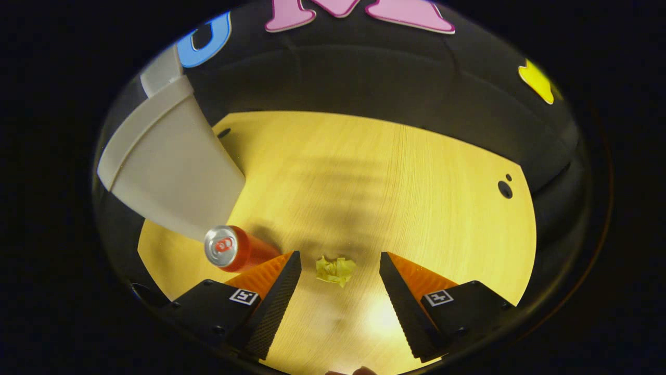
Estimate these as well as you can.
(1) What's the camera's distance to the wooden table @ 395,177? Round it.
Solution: 28 centimeters
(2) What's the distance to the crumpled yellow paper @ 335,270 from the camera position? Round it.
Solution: 20 centimeters
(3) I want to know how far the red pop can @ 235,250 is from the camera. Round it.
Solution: 12 centimeters
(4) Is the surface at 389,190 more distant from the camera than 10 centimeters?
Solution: yep
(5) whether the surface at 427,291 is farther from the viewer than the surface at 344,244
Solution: nope
